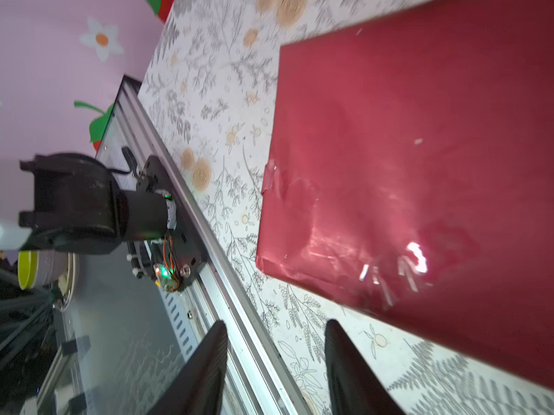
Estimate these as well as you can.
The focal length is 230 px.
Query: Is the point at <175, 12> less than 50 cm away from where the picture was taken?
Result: yes
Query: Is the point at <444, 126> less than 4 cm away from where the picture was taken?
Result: no
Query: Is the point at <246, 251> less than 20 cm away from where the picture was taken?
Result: no
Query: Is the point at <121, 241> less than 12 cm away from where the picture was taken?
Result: no
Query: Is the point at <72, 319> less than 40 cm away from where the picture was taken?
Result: no
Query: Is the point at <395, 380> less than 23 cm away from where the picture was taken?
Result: yes
